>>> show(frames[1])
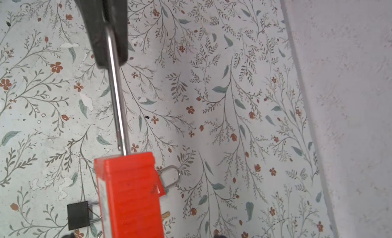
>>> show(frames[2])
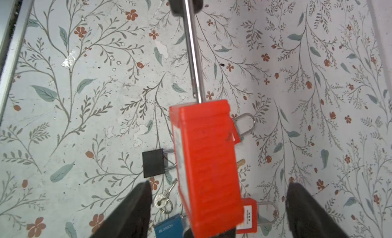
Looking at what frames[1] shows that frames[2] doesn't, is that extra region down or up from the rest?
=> Up.
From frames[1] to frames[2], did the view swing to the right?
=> No.
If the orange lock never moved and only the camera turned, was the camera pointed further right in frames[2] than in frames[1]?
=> No.
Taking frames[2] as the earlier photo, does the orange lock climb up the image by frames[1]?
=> No.
